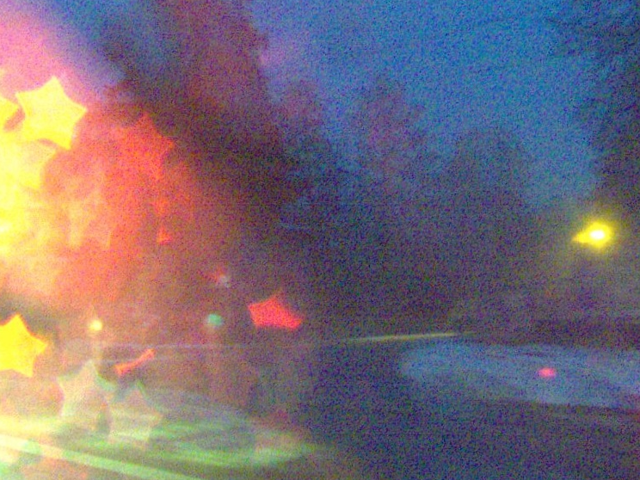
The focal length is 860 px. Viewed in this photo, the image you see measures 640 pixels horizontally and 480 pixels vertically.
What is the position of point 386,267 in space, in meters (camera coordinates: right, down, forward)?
(4.84, 1.94, 62.39)

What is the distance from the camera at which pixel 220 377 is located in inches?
727

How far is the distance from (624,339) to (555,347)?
308 centimetres

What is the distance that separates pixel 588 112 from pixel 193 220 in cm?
2000

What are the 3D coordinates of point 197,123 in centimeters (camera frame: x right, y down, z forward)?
(-548, -502, 3855)

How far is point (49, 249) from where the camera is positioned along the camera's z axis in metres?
40.7

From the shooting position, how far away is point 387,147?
2804 inches

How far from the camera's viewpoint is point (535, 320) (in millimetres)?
25787

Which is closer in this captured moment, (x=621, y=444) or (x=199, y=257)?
(x=621, y=444)

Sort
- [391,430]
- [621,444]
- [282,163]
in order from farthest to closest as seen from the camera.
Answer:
[282,163], [391,430], [621,444]

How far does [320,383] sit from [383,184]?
180 ft

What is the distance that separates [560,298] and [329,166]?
147 ft

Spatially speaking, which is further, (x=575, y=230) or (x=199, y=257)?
(x=575, y=230)

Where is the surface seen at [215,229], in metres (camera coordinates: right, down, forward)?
(-5.06, -0.50, 41.61)

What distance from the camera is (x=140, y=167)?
3912 centimetres

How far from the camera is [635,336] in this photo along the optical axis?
68.6ft

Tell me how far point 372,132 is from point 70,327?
129 ft

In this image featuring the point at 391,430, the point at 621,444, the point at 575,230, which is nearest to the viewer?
the point at 621,444

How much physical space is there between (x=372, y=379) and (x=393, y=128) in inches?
2233

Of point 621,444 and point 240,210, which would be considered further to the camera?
point 240,210

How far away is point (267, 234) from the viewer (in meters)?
40.3

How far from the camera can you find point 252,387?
641 inches

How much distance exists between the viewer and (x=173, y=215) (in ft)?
129
